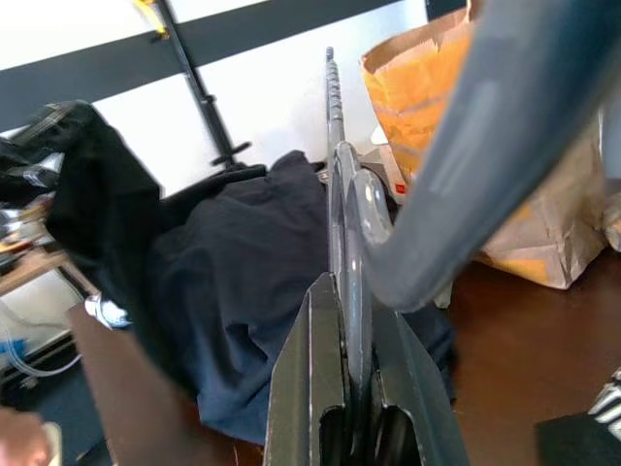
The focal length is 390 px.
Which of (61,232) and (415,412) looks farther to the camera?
(61,232)

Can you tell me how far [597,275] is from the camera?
415 millimetres

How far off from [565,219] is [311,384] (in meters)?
0.427

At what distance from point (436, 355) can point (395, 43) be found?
1.114 feet

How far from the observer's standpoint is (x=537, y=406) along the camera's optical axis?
310 mm

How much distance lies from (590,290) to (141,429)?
0.508 meters

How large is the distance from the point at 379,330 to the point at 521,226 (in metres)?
0.385

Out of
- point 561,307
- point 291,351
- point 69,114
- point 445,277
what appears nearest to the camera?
point 445,277

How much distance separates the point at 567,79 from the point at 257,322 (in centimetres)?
31.8

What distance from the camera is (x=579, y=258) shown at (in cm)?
41.5

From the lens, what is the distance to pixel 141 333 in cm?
35.5

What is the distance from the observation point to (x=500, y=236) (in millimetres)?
414

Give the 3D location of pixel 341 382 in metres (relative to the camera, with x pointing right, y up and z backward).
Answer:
(0.005, -0.027, -0.066)

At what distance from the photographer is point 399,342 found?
0.074m

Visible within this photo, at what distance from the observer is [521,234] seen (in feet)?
1.326

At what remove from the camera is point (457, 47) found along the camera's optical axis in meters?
0.359

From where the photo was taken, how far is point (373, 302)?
7.1 cm

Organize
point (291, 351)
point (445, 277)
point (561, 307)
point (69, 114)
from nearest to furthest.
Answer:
point (445, 277) → point (291, 351) → point (69, 114) → point (561, 307)

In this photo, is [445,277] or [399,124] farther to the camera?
[399,124]

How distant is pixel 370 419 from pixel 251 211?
1.192ft

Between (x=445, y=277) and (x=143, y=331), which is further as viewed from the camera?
(x=143, y=331)

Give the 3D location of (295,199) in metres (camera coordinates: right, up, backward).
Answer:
(-0.016, 0.031, -0.446)

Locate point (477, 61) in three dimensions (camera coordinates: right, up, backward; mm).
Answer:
(18, 18, -42)
